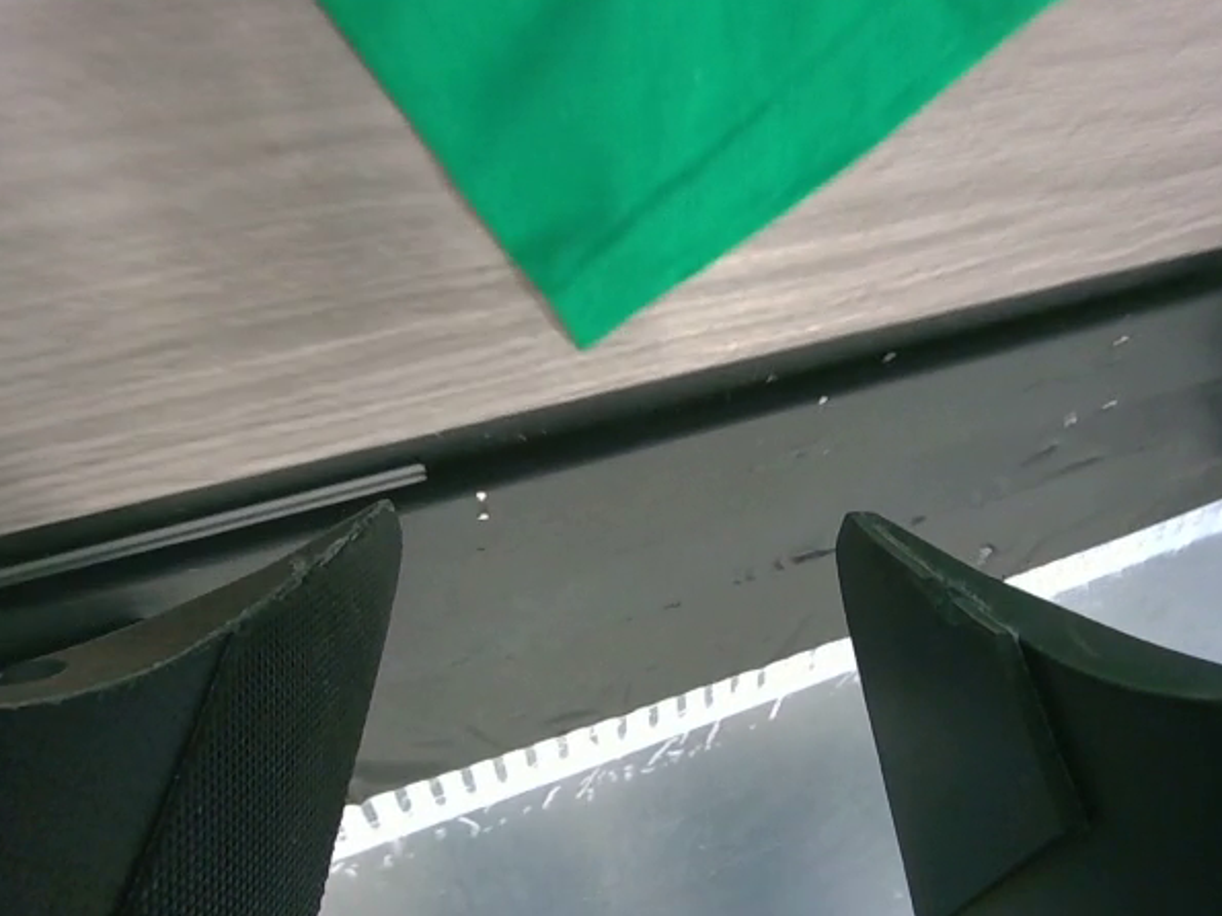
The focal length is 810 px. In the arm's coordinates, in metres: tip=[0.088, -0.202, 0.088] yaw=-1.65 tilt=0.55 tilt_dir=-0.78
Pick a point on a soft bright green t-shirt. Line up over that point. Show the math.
Soft bright green t-shirt: pixel (629, 99)
Where the gripper would land: (523, 388)
Gap right in the image ~ 0.028 m
Gap up in the image ~ 0.069 m
Image right, in the arm's axes = (cos(yaw), sin(yaw)) = (cos(-1.65), sin(-1.65)) = (-0.079, -0.997)
Image up, in the arm's axes = (-sin(yaw), cos(yaw)) = (0.997, -0.079)
Move = gap right * image right + gap up * image up = 0.028 * (-0.079, -0.997) + 0.069 * (0.997, -0.079) = (0.067, -0.033) m
Target = tip + move = (0.088, -0.202) + (0.067, -0.033) = (0.155, -0.235) m
Length of the move = sqrt(0.067**2 + (-0.033)**2) = 0.075 m
Lined up before moving (within 0.02 m)? 0.075 >= 0.02, so no
